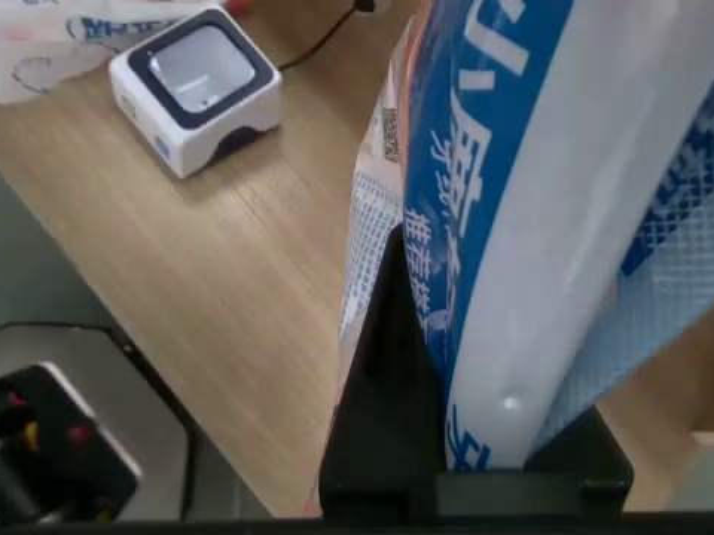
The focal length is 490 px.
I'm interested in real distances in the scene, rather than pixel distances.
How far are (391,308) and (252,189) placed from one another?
0.38 metres

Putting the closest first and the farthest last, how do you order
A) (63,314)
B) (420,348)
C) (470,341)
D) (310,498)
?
1. (470,341)
2. (420,348)
3. (310,498)
4. (63,314)

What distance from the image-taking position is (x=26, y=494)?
0.81 metres

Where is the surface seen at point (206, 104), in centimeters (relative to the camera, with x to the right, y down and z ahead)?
(-11.8, -13.0, 39.5)

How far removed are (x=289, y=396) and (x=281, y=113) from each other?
26.7 cm

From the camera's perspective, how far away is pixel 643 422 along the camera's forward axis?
0.45 m

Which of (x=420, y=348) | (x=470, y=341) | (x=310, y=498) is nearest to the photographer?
(x=470, y=341)

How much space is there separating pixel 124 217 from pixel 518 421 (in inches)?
16.54

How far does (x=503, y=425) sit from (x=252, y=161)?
42.8 centimetres

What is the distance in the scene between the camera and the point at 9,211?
1091 millimetres

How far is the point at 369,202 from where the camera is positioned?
0.422 feet

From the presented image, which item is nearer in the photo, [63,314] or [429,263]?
[429,263]

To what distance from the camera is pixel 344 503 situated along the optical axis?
6.6cm

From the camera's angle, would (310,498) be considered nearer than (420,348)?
No

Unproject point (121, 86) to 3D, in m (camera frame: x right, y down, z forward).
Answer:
(-0.189, -0.147, 0.407)

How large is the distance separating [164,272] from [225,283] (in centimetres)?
4.9

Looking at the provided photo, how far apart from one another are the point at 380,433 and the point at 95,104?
0.47m

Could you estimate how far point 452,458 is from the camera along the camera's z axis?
69mm

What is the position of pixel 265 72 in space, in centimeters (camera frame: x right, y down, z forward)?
(-7.4, -16.2, 40.6)

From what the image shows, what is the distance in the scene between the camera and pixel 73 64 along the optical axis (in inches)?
16.85

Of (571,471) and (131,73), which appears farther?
(131,73)

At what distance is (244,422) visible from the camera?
0.39 meters

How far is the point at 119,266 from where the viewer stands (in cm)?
40.5
